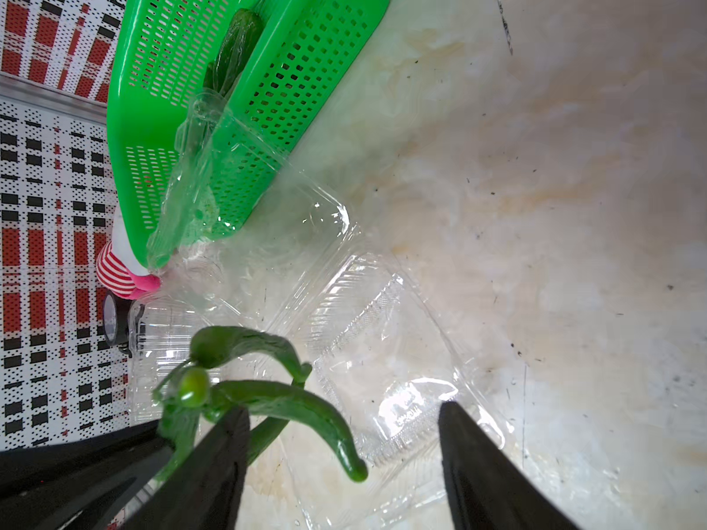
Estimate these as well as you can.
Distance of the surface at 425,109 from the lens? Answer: 222 millimeters
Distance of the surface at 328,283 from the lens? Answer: 280 millimeters
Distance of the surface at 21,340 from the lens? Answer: 537 millimeters
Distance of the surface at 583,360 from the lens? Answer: 171 millimeters
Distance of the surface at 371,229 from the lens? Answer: 251 millimeters
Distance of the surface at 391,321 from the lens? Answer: 241 millimeters
